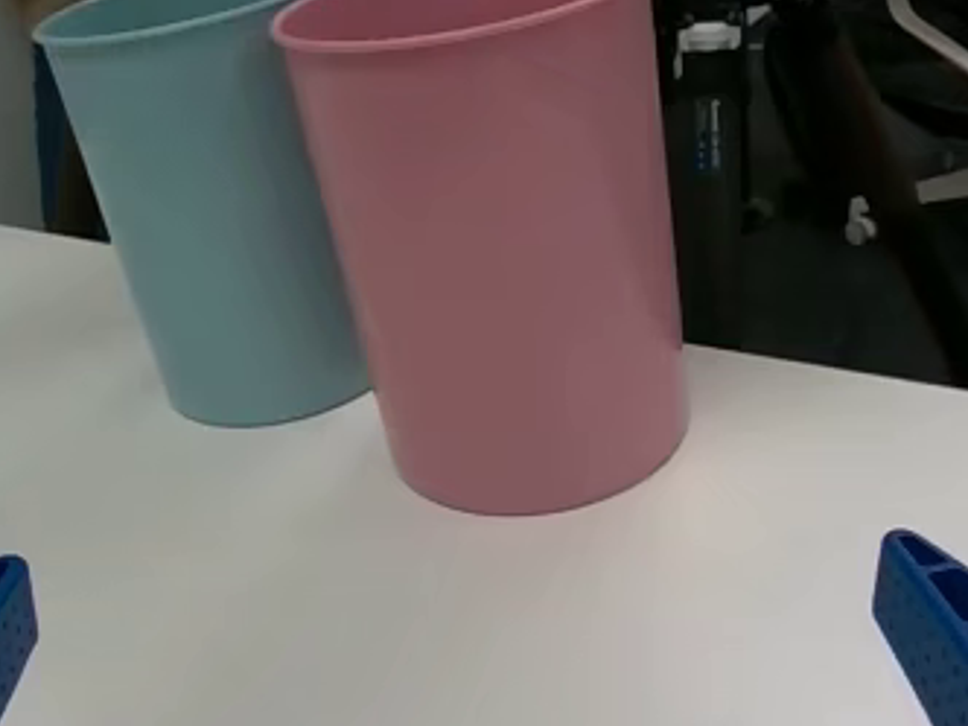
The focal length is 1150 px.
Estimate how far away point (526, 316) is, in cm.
46.0
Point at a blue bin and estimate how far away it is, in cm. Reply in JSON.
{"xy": [190, 138], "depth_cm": 53.7}
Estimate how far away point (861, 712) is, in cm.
37.0
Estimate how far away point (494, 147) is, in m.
0.43
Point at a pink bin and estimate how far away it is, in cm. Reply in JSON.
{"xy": [497, 196], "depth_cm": 43.6}
